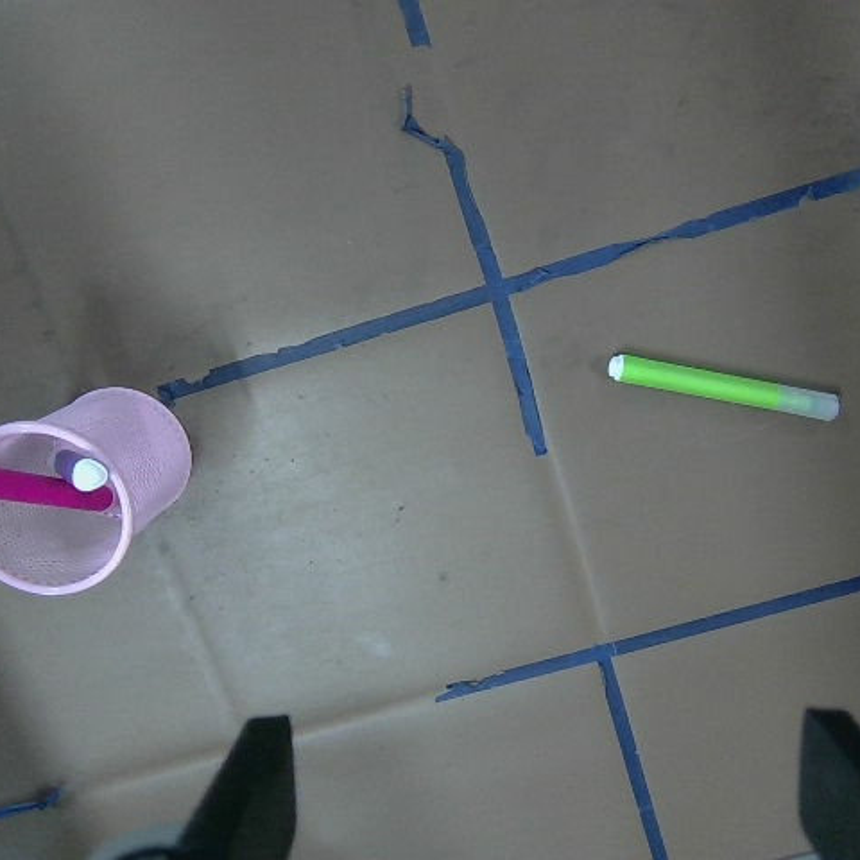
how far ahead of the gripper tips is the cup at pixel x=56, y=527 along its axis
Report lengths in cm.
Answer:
30.2 cm
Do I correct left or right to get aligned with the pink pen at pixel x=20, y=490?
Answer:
left
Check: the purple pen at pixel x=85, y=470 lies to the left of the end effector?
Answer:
yes
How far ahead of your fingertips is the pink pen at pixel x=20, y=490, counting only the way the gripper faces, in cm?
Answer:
25.5 cm
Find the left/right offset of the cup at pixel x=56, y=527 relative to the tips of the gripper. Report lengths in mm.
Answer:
249 mm to the left
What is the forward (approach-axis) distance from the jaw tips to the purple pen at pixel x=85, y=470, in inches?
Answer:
9.0 in
